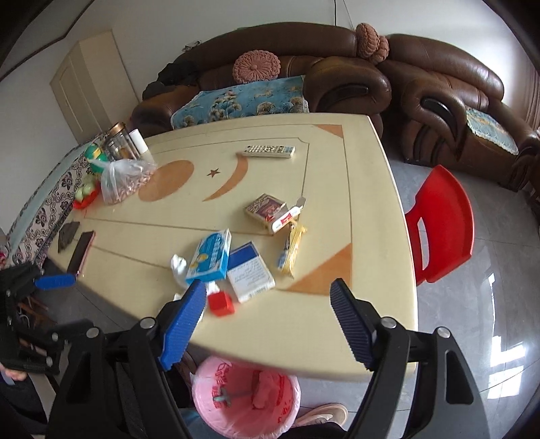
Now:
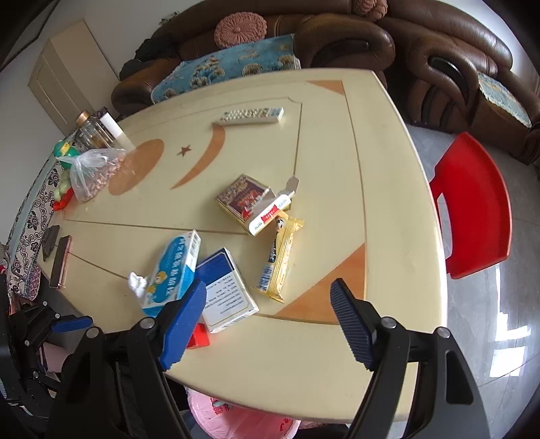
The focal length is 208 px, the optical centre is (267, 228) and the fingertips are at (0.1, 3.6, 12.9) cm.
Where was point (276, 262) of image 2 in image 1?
[289, 250]
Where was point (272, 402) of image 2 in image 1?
[281, 360]
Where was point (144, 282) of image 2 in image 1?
[185, 263]
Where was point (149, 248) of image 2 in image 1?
[184, 243]
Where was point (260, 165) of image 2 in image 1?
[277, 188]
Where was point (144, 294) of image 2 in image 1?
[185, 270]
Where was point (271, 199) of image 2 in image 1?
[286, 210]
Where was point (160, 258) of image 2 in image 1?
[199, 246]
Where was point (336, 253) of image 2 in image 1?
[331, 248]
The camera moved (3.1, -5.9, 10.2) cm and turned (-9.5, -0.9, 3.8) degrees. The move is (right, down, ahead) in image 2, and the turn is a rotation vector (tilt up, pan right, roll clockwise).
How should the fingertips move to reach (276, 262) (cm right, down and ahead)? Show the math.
Same point in image 1: (289, 250)
Lens distortion: small
Corrected for the turn = (289, 250) rotated by (9.5, 0.9, -3.8) degrees = (293, 214)
Shift in y = 214 - 262 = -48 px
Pixels from centre = 214 - 228 = -14 px
Depth = (focal length * move down - pixels from centre * move ahead) / shift = (208 * (-5.9) - (-14) * 10.2) / (-48) = (-1227.2 - (-142.8)) / (-48) = -1084.4 / (-48) = 22.6 cm
Right of the camera = (x - centre x) * depth / focal length = (276 - 267) * 22.6 / 208 = 1.0 cm
Down from the camera = (y - centre y) * depth / focal length = (262 - 228) * 22.6 / 208 = 3.7 cm
Offset = (right, down, depth) - fingertips = (1.0, 3.7, 22.6) - (0.1, 3.6, 12.9) = (0.9, 0.1, 9.7) cm
Would closing now pinch that exact spot? no
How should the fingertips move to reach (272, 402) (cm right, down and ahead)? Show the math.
Same point in image 1: (281, 360)
Lens distortion: too large to triangulate
Depth by eye ≈ 17.1 cm
Right of the camera ≈ 0.6 cm
Down from the camera ≈ 19.4 cm
Offset = (right, down, depth) - fingertips = (0.6, 19.4, 17.1) - (0.1, 3.6, 12.9) = (0.5, 15.8, 4.2) cm
Would closing now pinch that exact spot? no
